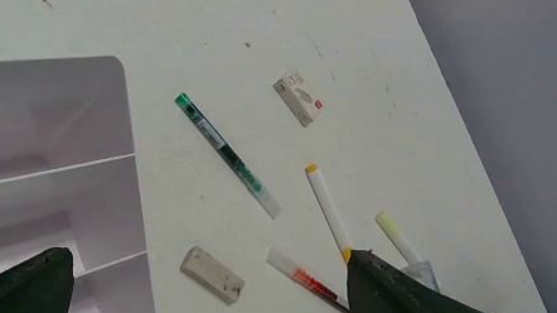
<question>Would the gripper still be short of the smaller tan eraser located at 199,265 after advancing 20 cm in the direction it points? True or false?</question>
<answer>false</answer>
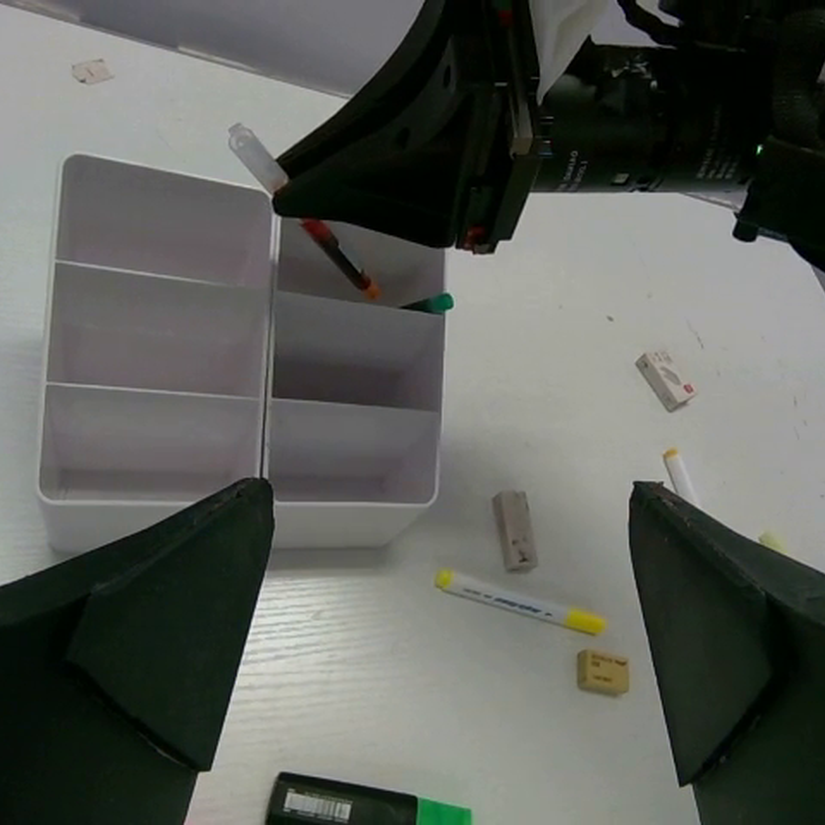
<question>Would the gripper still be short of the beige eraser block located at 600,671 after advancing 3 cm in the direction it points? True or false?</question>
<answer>true</answer>
